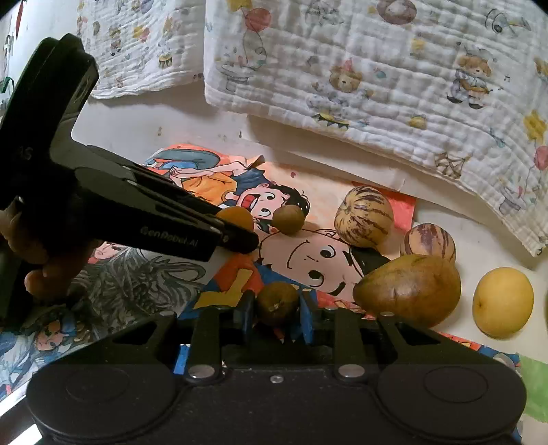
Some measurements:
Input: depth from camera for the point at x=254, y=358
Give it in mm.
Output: 139 mm
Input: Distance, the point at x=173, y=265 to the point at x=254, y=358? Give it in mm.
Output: 99 mm
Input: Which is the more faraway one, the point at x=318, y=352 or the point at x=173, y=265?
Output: the point at x=173, y=265
